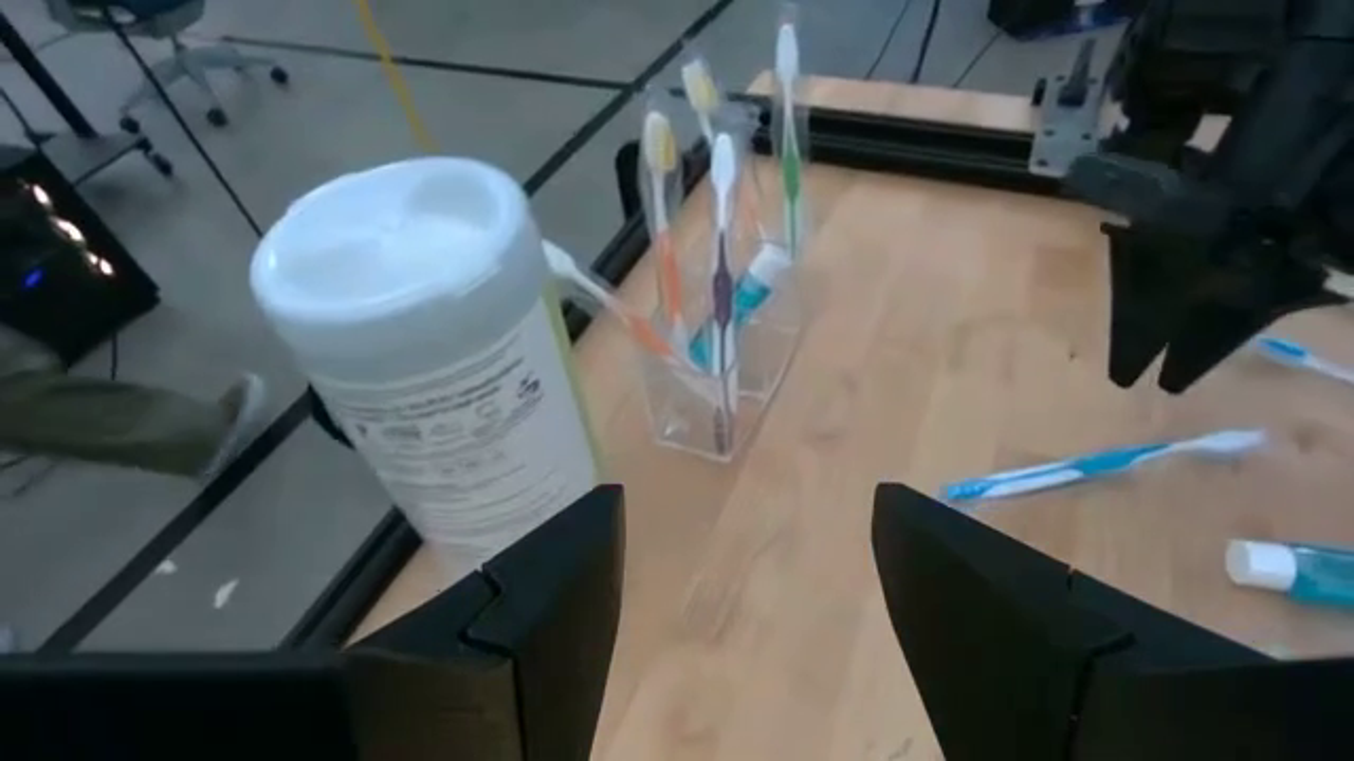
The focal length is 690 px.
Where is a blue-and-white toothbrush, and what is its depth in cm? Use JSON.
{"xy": [1230, 442], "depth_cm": 39.3}
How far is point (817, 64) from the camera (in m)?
2.698
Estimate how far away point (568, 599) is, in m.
0.073
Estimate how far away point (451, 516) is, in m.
0.308
